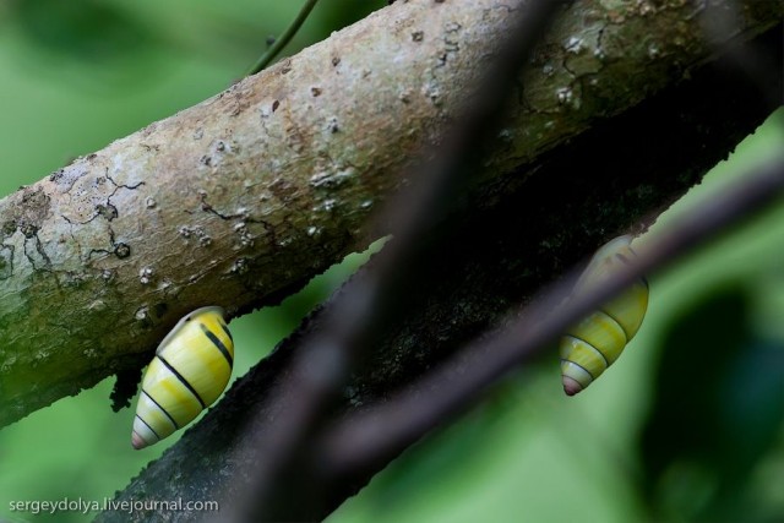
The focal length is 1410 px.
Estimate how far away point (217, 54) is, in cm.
52.9
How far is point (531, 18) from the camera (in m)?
0.216
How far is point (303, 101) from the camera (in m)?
0.392
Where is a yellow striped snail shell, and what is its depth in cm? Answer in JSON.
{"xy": [604, 321], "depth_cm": 39.9}
